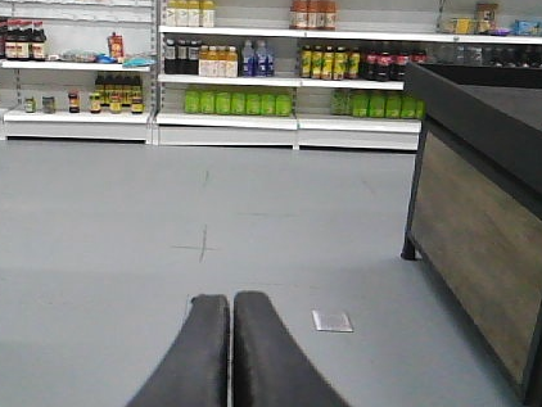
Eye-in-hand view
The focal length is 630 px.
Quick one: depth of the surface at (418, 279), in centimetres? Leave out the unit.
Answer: 238.7
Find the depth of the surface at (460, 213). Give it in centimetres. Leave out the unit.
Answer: 197.4
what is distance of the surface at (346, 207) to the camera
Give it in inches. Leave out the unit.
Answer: 120.9
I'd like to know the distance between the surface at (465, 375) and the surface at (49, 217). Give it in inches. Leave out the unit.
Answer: 70.9
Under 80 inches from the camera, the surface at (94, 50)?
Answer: No.
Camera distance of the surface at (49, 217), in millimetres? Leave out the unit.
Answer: 2728
